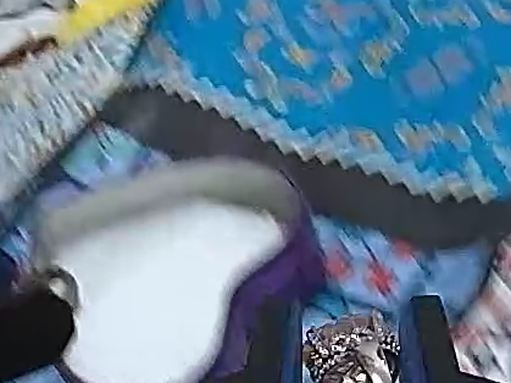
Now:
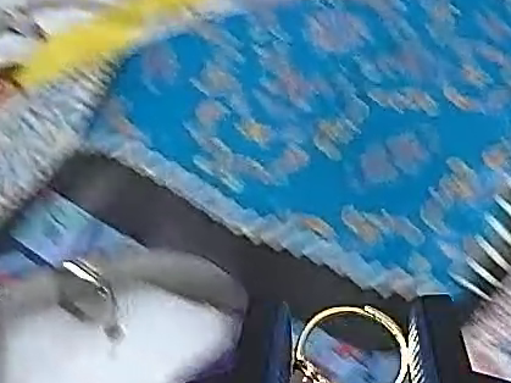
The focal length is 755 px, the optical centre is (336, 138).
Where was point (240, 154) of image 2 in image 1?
[287, 77]
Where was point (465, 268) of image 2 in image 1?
out of view
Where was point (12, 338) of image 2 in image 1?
[65, 258]
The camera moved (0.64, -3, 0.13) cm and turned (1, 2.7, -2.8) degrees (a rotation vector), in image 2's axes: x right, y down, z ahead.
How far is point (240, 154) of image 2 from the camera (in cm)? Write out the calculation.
Match in image 1: (287, 77)
Lens distortion: small
Without the rotation = (287, 77) rotated by (-1, -2.7, 2.8) degrees = (254, 87)
Disparity in y = 87 - 154 = -67 px
Pixels from centre = 87 - 138 = -51 px
Depth = (focal length * move down - pixels from centre * move ahead) / disparity = (755 * (-3) - (-51) * 0.13) / (-67) = (-2265 - (-6.63)) / (-67) = -2258.37 / (-67) = 33.7 cm
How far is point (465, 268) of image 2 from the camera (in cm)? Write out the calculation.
Match in image 1: out of view, so can't triangulate
Estimated depth: about 28.8 cm
